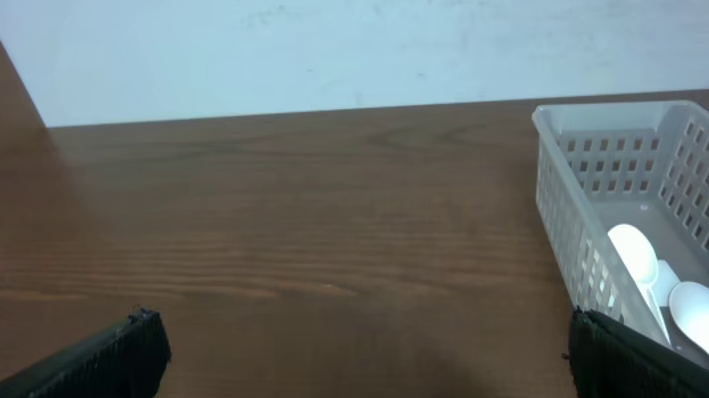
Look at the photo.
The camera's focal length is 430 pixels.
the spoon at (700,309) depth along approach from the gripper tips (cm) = 13.6
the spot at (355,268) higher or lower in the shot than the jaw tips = higher
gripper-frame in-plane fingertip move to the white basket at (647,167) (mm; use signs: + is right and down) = 246, 80
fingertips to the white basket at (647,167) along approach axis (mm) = 269
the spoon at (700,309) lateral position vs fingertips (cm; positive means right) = 21.2
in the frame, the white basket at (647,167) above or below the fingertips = above
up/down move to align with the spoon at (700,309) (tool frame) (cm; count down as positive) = 11.8
